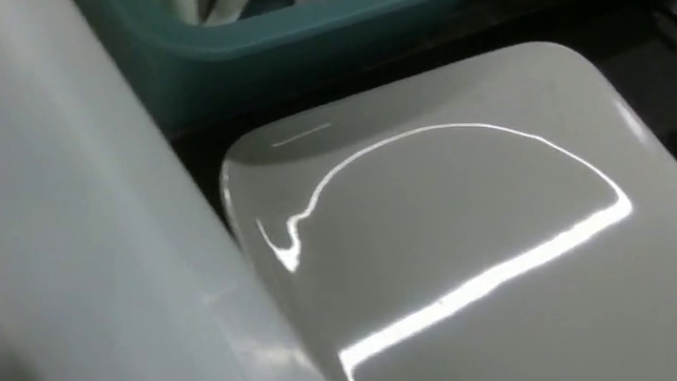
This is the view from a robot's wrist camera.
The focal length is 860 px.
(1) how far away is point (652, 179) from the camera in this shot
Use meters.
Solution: Point (652, 179) sits about 0.463 meters away.
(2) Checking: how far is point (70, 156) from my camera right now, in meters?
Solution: Maybe 0.221 meters.
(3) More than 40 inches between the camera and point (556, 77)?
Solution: No
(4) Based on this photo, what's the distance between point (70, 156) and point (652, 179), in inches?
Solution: Roughly 13.1 inches in a straight line.
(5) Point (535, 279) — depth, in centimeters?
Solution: Looks like 41.3 centimeters.
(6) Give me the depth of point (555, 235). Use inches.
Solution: Approximately 17.0 inches.
